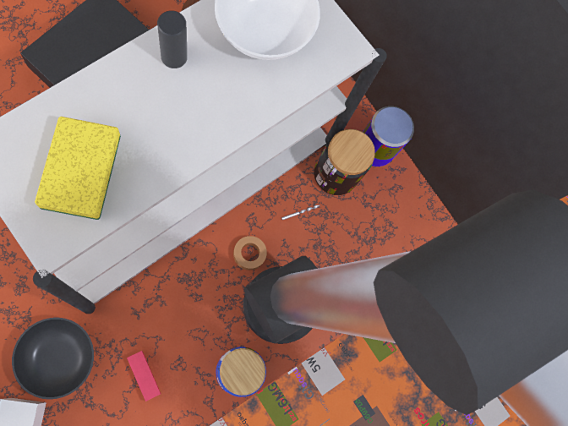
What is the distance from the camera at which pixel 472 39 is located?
40.86 inches

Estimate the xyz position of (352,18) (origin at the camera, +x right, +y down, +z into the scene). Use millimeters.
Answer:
(147, -417, 1326)

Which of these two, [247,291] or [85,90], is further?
[247,291]

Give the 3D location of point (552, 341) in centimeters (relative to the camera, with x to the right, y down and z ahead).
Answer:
(14.6, 7.0, 34.2)

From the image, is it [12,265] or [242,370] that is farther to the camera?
[12,265]

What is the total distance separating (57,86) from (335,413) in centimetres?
133.7

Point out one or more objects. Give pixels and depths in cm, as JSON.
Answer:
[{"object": "jar", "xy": [241, 372], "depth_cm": 90.2}, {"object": "block", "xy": [144, 375], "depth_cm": 97.4}, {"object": "bowl", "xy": [52, 358], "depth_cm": 97.5}, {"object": "sponge", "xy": [78, 168], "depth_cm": 71.2}]

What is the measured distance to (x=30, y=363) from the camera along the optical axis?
3.159 feet

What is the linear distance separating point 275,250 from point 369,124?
27.0cm

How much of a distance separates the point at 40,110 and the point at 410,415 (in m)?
1.450

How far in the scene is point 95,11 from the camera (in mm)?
1087

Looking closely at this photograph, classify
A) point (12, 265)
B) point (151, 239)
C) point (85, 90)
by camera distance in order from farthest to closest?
1. point (12, 265)
2. point (151, 239)
3. point (85, 90)

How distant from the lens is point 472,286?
335 millimetres

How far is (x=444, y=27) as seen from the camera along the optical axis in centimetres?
108.5

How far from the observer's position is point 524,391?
37.3cm

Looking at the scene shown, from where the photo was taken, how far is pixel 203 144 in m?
0.767

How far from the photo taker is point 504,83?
1030 mm

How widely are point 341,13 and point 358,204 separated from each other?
0.380 m
